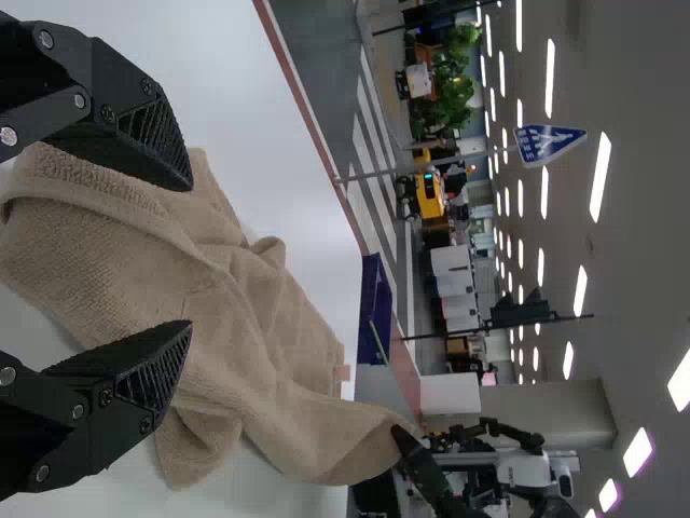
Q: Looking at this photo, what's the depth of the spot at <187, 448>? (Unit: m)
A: 0.293 m.
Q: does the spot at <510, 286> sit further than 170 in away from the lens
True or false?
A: True.
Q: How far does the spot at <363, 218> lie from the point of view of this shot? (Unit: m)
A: 4.637 m.
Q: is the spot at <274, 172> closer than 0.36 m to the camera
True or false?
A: False.
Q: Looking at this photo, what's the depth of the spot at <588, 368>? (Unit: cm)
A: 648.8 cm.
